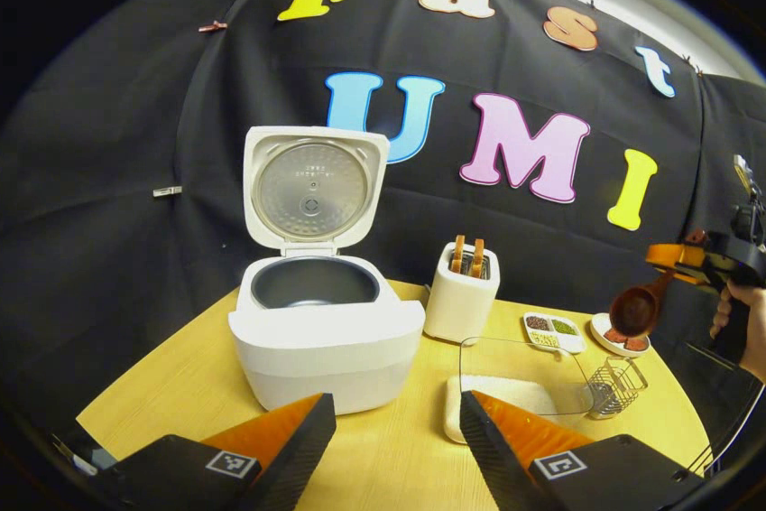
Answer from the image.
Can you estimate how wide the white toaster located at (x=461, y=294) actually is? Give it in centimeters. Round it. ~12 cm
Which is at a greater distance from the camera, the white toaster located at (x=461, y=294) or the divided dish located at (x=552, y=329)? The divided dish
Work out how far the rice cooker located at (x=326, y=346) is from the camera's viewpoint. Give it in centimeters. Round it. ~27 cm
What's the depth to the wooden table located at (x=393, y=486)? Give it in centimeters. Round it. ~26 cm
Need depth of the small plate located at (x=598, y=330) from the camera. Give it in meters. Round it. ~0.61 m
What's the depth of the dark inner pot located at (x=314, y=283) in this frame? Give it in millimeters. ~532 mm
